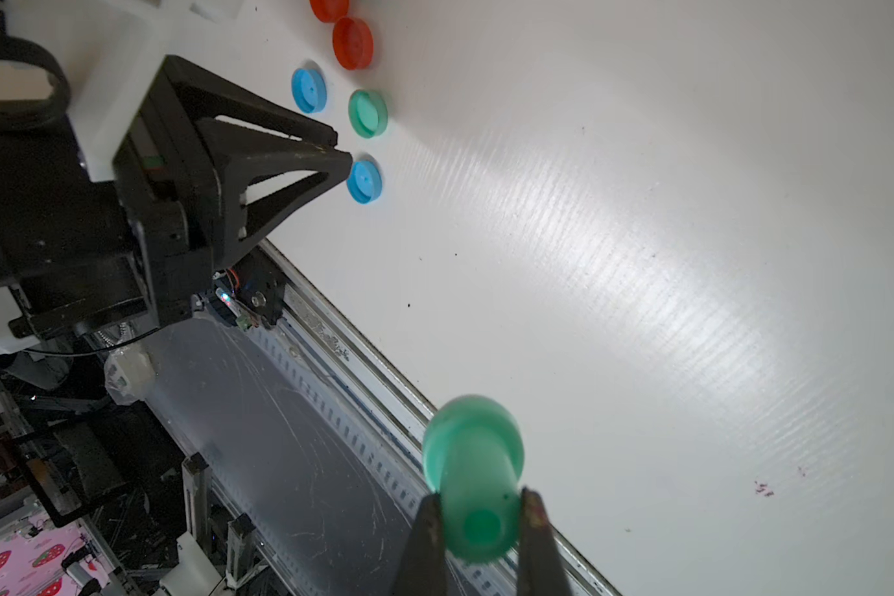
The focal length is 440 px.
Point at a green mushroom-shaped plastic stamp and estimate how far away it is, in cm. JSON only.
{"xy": [474, 467], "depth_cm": 10.4}
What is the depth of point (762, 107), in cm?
16.1
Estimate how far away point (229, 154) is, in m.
0.188
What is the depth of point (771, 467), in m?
0.205
